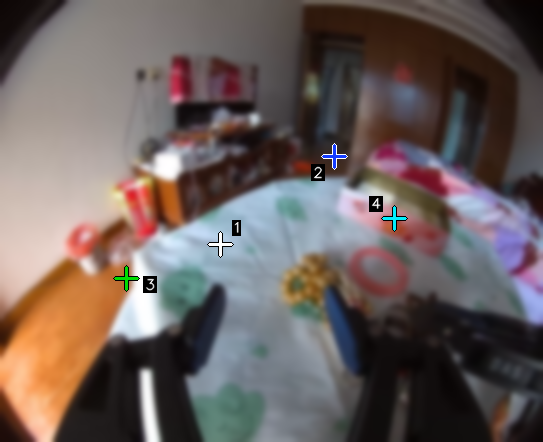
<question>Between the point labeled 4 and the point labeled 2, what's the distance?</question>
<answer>3.278 m.</answer>
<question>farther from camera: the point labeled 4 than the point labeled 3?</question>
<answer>No.</answer>
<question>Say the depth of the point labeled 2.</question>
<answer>3.187 m.</answer>
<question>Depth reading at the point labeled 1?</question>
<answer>0.232 m.</answer>
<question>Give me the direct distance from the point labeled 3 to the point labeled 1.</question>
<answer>0.976 m.</answer>
